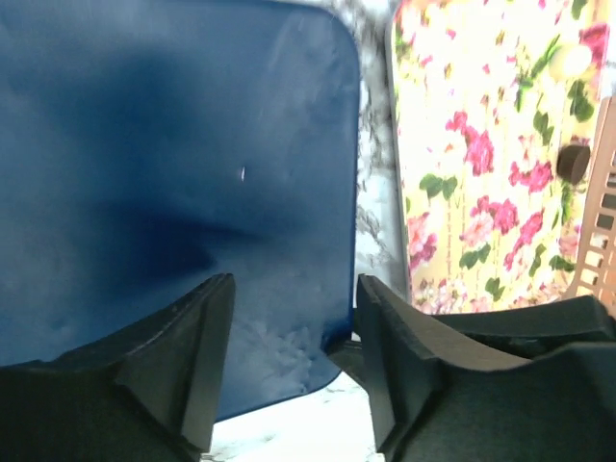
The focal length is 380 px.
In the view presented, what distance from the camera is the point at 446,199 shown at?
293 mm

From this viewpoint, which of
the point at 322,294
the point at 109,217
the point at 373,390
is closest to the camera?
the point at 373,390

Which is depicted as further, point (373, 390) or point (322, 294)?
point (322, 294)

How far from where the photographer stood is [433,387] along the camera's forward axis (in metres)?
0.059

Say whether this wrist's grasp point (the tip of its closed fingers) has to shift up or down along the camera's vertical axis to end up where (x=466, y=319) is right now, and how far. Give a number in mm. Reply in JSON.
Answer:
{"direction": "down", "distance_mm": 25}

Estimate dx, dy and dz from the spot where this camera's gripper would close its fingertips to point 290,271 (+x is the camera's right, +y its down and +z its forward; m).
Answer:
(-0.003, -0.002, 0.022)

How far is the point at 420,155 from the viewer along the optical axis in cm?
26.9

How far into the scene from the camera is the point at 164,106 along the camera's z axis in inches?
5.16

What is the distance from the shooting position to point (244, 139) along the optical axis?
5.76 inches

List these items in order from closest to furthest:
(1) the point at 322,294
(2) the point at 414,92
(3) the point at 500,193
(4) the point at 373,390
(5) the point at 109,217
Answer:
(4) the point at 373,390 < (5) the point at 109,217 < (1) the point at 322,294 < (2) the point at 414,92 < (3) the point at 500,193

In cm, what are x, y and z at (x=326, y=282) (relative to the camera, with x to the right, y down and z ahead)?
(0.7, 2.3, 18.2)

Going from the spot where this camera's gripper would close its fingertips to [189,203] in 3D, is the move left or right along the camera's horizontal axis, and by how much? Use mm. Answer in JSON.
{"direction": "left", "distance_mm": 40}

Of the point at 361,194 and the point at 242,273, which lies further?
the point at 361,194

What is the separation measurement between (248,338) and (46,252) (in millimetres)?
86

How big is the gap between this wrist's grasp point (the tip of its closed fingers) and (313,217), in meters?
0.034

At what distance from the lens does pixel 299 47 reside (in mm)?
146

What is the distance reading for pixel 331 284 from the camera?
0.184m

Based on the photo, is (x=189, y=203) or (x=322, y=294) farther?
(x=322, y=294)

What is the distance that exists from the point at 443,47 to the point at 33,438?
0.921ft

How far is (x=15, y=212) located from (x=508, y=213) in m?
0.342

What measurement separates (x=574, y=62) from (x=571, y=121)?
5.5cm

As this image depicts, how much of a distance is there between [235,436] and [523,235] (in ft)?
1.004

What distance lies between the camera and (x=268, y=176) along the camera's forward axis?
15.4 cm

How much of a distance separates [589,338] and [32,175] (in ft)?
0.734

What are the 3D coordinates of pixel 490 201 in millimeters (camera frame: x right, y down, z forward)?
(151, -29, 316)

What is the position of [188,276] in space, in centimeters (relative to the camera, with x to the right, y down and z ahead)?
(-5.0, 1.7, 15.2)

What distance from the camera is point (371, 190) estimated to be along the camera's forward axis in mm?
264
